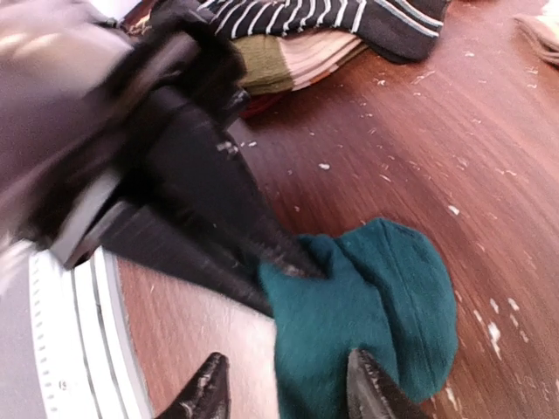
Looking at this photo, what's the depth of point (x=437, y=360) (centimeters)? Roughly 9.6 centimeters.
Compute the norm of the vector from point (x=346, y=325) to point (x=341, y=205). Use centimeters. It's about 6.7 centimeters.
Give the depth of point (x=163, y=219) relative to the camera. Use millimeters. That's 86 millimeters.
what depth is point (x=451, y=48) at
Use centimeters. 16.1 centimeters or so.
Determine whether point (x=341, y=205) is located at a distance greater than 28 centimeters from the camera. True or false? false
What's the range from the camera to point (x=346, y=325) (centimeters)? Its depth is about 9.5 centimeters.
